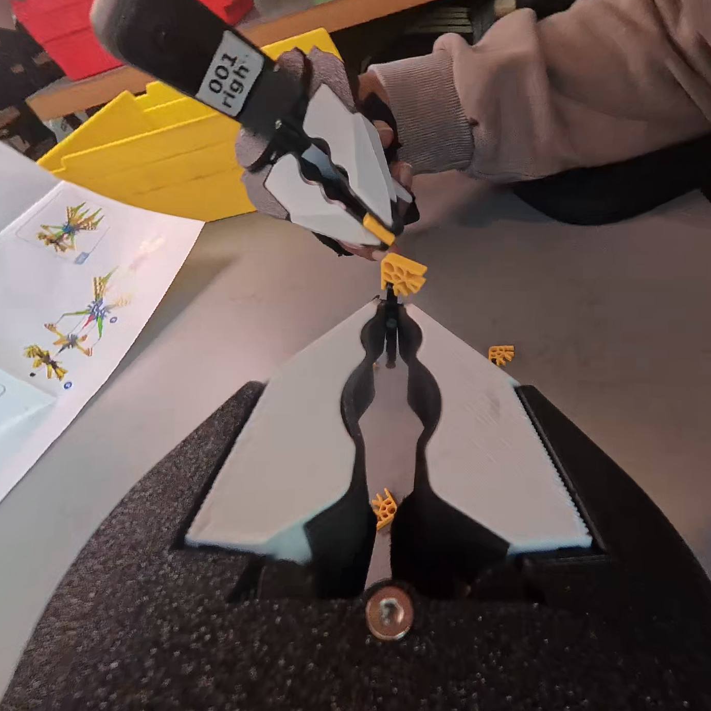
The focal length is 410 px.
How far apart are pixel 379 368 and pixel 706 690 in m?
0.225

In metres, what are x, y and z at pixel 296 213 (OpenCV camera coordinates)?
(-0.029, -0.073, 0.218)

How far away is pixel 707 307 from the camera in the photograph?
0.215 metres

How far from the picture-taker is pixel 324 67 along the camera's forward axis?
8.80 inches

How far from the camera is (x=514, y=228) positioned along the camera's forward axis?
0.311 m

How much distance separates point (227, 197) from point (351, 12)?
32.4 cm

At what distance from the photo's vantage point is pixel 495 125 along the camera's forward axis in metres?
0.282

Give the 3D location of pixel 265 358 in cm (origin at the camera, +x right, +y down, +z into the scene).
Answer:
(-6.2, 0.2, 30.8)

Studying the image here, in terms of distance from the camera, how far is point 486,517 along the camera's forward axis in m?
0.066

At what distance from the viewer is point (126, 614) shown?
59 millimetres

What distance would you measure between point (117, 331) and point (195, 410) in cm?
13.0

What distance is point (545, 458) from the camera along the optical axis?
0.075m

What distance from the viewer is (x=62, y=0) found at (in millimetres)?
589

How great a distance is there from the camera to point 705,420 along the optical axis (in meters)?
0.180

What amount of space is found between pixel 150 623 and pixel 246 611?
0.014 m

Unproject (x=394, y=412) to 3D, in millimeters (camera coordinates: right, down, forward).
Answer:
(24, 34, 241)
